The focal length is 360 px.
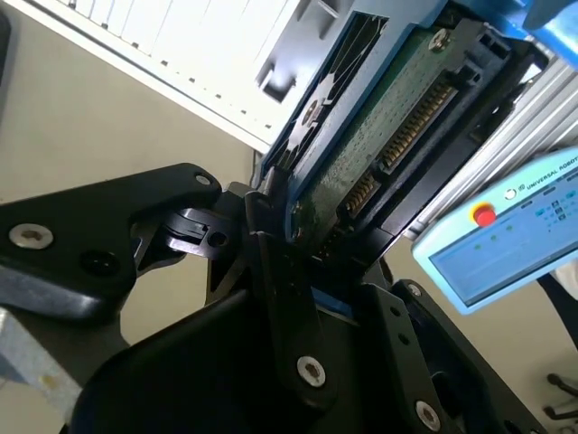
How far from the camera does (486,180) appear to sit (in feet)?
1.83

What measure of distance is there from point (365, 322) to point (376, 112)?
0.202 ft

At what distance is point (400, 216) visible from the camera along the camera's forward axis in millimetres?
102

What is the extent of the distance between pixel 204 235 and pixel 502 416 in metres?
0.09

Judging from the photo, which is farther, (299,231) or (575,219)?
(575,219)

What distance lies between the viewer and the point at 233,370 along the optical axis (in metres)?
0.07

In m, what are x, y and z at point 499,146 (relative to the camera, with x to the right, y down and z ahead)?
(0.318, -0.102, 0.531)

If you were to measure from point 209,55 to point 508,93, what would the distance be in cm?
45.6

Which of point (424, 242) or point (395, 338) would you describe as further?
point (424, 242)

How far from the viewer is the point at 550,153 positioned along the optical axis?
1.671 feet

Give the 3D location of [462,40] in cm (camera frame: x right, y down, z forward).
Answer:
(4.2, -4.2, 8.5)

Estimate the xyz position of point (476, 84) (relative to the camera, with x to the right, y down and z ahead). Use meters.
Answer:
(0.045, -0.031, 0.085)

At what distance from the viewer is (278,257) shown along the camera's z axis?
95mm

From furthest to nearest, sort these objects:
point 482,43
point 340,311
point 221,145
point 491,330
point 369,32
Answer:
point 491,330, point 221,145, point 369,32, point 340,311, point 482,43

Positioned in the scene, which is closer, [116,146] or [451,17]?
[451,17]

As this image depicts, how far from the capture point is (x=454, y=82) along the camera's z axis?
8.6 cm

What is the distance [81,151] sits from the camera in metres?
1.42

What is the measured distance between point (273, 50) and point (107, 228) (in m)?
0.44

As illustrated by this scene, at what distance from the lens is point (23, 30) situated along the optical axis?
1.18 meters

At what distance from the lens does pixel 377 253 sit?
0.354ft

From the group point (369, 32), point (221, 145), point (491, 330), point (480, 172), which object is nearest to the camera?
point (369, 32)

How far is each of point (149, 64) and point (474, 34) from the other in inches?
19.11

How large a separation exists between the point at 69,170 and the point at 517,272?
5.173 feet
